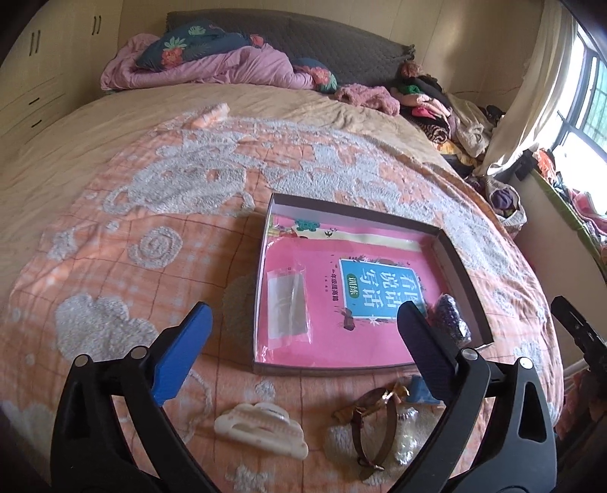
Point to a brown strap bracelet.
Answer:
(374, 425)

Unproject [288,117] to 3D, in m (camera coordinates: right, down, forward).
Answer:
(-0.049, -0.423, 0.718)

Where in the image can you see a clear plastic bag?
(287, 305)

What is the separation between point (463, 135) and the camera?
128.1 cm

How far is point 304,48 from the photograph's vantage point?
138.5 centimetres

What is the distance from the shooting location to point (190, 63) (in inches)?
36.00

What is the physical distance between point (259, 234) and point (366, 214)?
165mm

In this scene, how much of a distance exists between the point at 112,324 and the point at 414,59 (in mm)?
2422

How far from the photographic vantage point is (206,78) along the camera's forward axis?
1.027 metres

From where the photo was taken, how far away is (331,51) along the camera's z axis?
4.597ft

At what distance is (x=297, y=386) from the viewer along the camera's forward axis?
0.614 ft

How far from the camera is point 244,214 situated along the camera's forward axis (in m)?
0.325

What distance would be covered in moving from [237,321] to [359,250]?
0.642 feet

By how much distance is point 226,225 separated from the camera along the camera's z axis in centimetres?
29.6

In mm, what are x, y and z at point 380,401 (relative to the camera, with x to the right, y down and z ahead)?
(65, 134, 156)

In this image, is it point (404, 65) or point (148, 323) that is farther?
point (404, 65)

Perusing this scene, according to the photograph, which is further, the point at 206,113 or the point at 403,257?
the point at 206,113

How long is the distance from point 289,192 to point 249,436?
0.352 metres

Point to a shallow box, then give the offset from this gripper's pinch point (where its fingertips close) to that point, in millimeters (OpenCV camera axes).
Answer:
(461, 271), offset (254, 13, 181)

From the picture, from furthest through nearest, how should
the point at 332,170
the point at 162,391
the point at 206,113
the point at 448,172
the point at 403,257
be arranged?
the point at 448,172 → the point at 206,113 → the point at 332,170 → the point at 403,257 → the point at 162,391
